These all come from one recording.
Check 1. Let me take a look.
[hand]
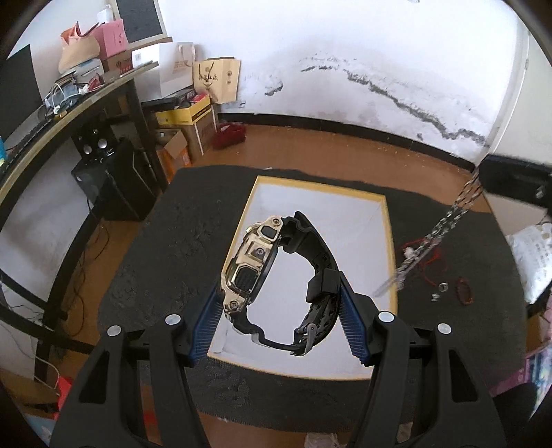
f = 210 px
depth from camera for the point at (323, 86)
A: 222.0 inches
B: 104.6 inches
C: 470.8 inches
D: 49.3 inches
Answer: D
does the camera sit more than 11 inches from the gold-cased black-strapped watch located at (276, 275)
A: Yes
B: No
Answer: A
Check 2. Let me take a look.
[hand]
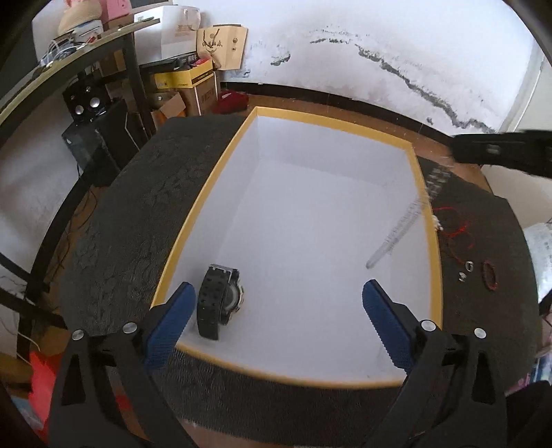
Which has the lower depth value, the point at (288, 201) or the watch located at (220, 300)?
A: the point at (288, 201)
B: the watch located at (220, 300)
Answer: B
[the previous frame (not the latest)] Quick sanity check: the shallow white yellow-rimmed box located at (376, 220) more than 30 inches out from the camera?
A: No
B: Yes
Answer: A
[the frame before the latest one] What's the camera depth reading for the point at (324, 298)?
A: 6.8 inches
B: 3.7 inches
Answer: B
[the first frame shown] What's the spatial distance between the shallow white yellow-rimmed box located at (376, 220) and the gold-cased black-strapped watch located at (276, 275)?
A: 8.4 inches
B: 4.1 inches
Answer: A
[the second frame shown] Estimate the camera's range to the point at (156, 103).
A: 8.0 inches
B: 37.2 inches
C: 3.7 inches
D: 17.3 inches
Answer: B
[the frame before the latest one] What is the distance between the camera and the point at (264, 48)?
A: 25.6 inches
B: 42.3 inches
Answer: B
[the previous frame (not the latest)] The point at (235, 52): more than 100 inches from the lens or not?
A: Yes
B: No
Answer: B
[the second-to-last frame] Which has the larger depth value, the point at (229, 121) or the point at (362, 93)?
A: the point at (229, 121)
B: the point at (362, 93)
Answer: A
